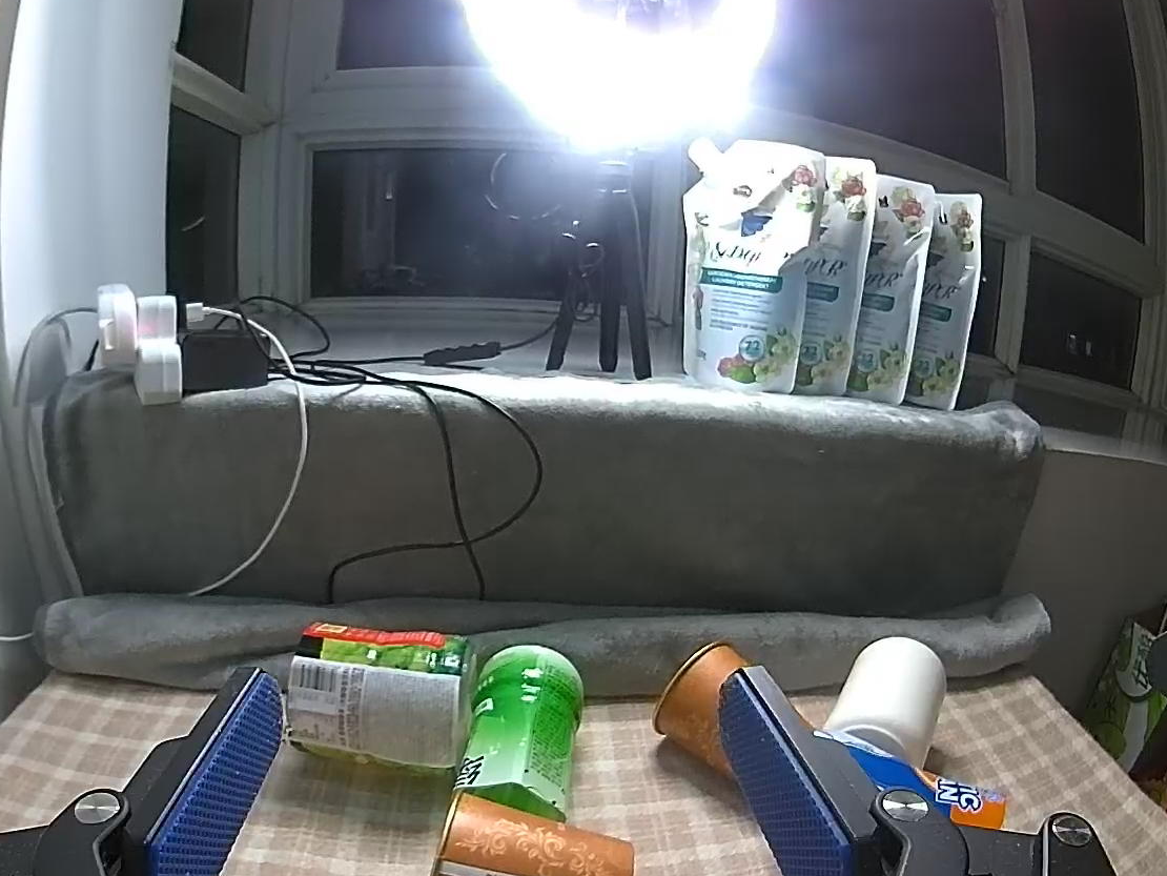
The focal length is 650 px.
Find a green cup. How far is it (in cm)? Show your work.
Location: (527, 704)
Edge pixels: (473, 718), (574, 738)
Span in the image = √((574 − 473)² + (738 − 718)²) = 103 px
Physical span ≈ 5.5 cm
Distance = focal length × physical span ÷ span in the image = 650 × 5.5 ÷ 103 = 34.7 cm
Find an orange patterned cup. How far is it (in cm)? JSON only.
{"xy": [510, 875], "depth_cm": 22.9}
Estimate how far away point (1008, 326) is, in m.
1.107
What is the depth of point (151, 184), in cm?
58.1
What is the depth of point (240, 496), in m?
0.422
